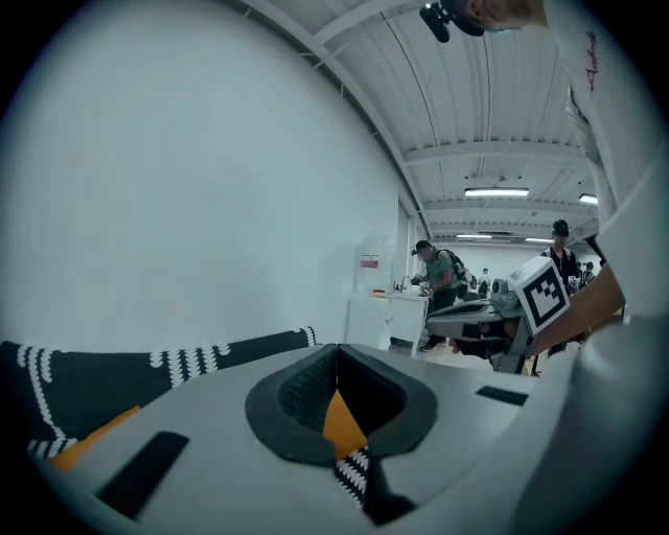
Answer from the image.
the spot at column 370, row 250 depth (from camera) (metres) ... 1.21
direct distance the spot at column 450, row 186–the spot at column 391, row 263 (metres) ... 2.89
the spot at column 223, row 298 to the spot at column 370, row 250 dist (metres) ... 1.01
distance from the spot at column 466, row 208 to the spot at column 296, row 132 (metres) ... 4.05
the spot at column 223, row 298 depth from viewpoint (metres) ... 0.55
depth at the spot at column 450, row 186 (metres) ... 2.68
